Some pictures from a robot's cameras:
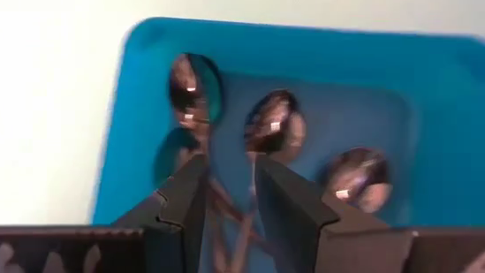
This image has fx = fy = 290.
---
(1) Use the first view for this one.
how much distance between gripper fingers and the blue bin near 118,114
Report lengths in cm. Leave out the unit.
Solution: 9.0
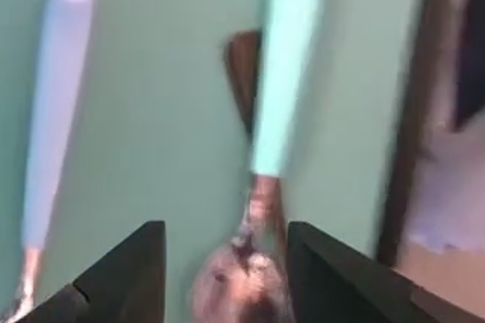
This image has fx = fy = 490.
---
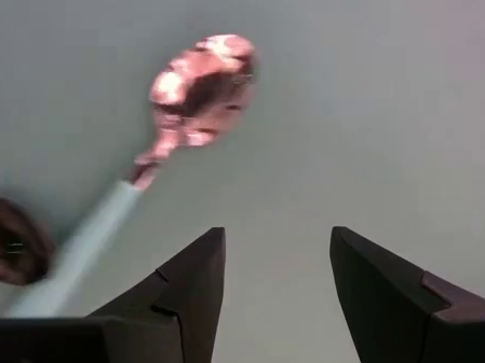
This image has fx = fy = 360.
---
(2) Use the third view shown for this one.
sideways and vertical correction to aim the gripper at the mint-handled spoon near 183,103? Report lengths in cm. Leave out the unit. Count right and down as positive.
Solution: -4.2, -3.6
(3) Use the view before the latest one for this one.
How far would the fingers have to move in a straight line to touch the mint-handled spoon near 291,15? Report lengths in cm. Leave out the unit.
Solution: 9.7
